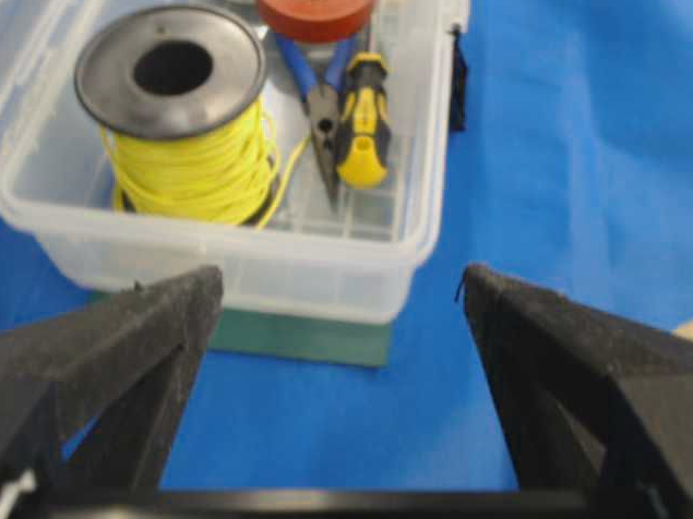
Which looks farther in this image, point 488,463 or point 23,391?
point 488,463

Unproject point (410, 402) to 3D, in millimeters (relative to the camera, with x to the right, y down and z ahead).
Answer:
(29, 65, 315)

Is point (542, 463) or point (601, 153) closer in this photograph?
point (542, 463)

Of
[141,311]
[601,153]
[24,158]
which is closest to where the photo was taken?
[141,311]

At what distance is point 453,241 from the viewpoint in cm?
36.1

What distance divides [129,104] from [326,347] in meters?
0.138

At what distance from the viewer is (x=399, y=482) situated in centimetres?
29.6

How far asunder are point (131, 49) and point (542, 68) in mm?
254

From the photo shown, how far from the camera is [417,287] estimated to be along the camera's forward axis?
1.136 ft

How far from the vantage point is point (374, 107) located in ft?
1.220

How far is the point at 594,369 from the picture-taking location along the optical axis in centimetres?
9.7

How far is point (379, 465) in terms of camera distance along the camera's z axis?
0.981 ft

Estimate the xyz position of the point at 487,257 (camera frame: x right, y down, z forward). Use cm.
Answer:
(7.2, -0.1, 35.7)

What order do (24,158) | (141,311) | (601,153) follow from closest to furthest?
(141,311), (24,158), (601,153)

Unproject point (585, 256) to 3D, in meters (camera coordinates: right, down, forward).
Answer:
(0.123, -0.001, 0.359)

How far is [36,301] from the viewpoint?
1.095 feet

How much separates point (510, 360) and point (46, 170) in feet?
0.785

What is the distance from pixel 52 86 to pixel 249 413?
0.562 feet

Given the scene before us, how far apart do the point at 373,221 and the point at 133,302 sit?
243 mm

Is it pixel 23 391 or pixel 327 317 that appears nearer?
pixel 23 391

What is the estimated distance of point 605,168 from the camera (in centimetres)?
39.0

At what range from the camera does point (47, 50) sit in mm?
326

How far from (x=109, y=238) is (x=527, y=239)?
8.21 inches
